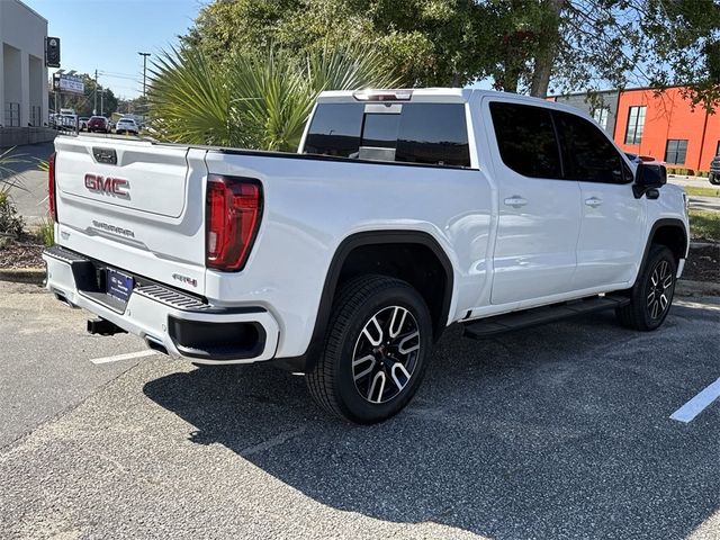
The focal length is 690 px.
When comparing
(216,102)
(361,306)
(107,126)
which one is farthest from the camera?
(107,126)

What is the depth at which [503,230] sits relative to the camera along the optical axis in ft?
14.9

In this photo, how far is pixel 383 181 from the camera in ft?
12.3

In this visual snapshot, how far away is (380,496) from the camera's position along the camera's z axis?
10.7 feet

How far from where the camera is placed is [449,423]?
163 inches

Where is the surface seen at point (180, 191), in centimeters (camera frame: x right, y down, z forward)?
(-85, -37, 328)

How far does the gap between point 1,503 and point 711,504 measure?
3280mm

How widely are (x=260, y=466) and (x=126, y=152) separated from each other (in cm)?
176

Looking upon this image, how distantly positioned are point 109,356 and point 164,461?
186cm

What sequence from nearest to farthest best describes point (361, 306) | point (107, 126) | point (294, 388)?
1. point (361, 306)
2. point (294, 388)
3. point (107, 126)

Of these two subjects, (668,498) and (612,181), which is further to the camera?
(612,181)

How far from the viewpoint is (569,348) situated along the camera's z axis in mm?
5887

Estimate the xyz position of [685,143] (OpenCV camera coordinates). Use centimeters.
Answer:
(2453, -953, 5203)

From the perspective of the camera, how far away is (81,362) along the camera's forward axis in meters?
4.91

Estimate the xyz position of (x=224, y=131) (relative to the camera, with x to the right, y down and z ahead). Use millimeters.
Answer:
(-1465, -1501, 7465)

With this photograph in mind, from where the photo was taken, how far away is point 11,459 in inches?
135

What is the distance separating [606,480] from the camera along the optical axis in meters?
3.51

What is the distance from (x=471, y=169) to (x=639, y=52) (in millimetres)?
7483

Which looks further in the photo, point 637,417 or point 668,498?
point 637,417

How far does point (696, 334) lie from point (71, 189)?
553 centimetres

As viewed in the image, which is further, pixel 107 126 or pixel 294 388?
pixel 107 126

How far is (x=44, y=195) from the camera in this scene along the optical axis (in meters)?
14.2

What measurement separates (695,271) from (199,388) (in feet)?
23.6
